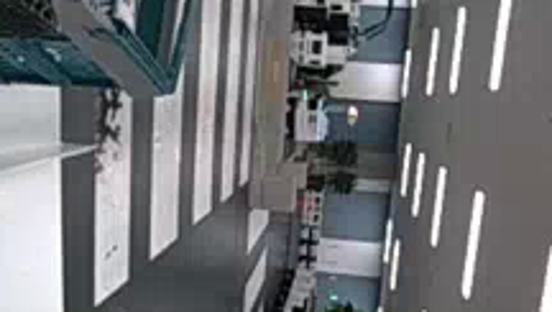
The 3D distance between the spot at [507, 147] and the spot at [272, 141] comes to 9.3 ft.
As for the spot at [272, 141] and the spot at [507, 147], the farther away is the spot at [272, 141].
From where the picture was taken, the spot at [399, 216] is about 41.4 ft away.
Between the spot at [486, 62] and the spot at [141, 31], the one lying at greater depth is the spot at [486, 62].
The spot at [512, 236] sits 16.6 ft from the camera.
